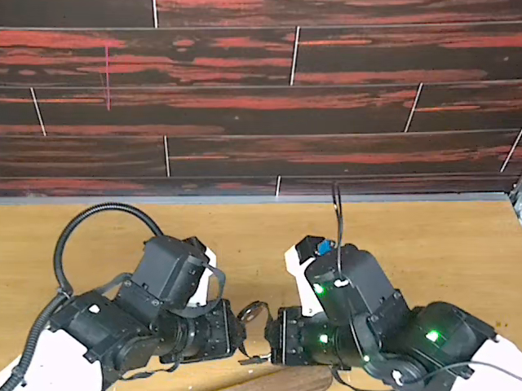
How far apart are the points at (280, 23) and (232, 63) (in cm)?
10.5
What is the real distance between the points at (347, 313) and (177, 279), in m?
0.168
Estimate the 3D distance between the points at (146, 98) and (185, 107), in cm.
7.0
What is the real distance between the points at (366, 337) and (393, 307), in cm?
4.0
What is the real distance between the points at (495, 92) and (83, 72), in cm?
72.1
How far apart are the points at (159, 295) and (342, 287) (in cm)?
17.3
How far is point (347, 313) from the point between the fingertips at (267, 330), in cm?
20.7
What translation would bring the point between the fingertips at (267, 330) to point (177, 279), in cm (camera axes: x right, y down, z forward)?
-10.7, -7.1, -17.0
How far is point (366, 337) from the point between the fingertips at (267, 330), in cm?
22.0
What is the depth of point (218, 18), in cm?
93.2
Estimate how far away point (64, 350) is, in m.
0.518
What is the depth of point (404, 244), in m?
1.154
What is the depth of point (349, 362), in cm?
60.0
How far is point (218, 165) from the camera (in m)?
1.181
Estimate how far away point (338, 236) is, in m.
0.670
